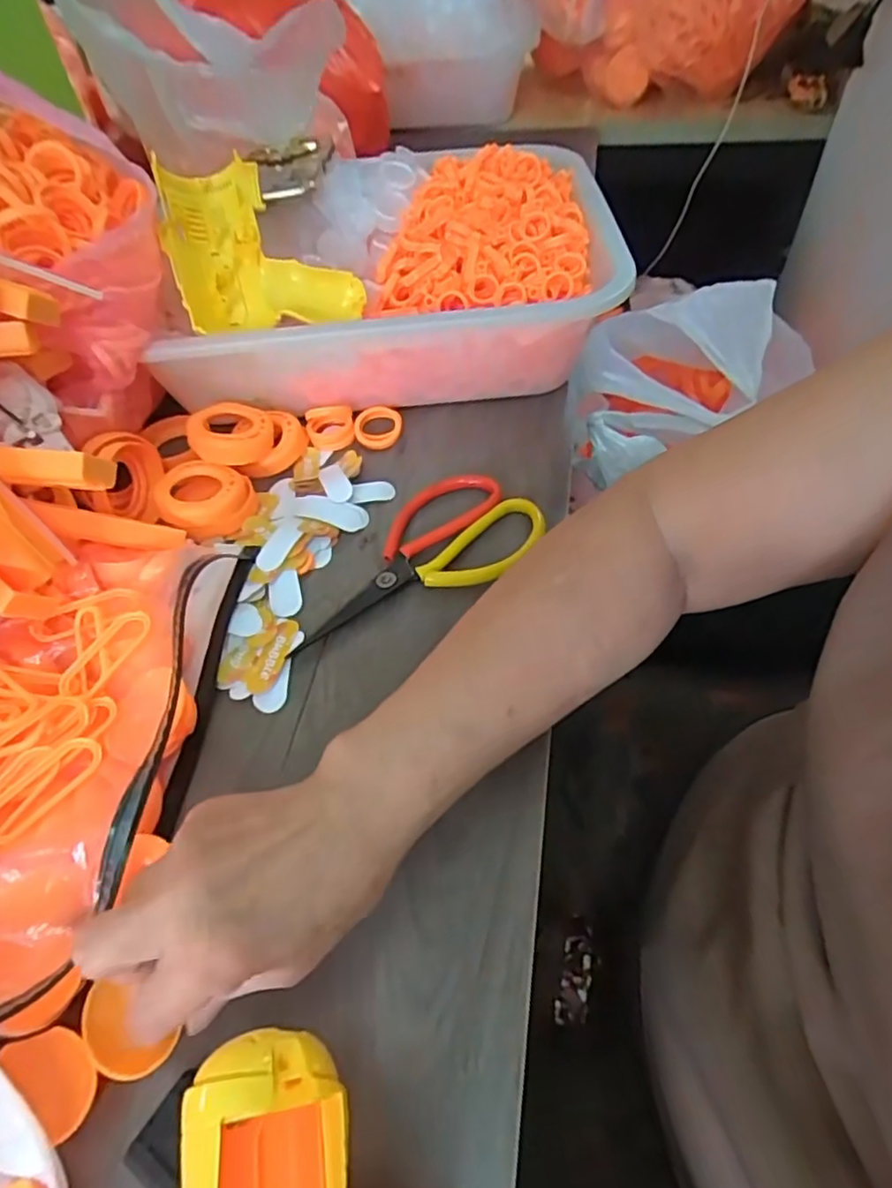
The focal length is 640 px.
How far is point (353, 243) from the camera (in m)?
0.459
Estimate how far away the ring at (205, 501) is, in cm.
42.9
